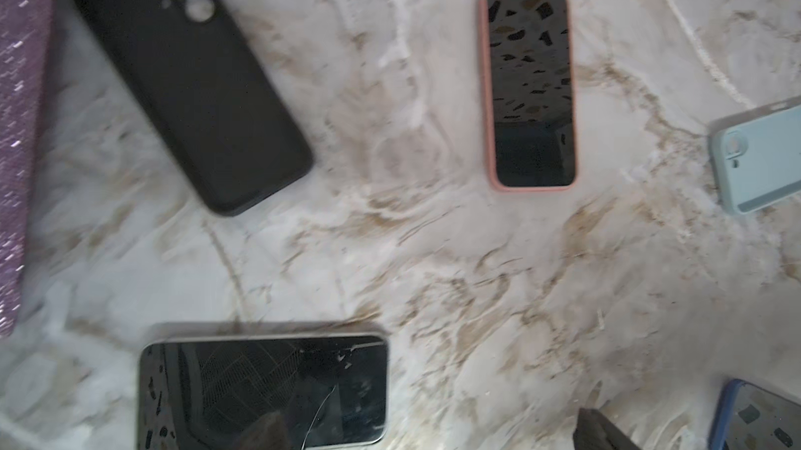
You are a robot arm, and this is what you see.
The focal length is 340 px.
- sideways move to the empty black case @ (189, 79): Left by 0.149 meters
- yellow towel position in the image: Yellow towel not found
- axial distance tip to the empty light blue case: 0.253 meters
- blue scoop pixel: Blue scoop not visible
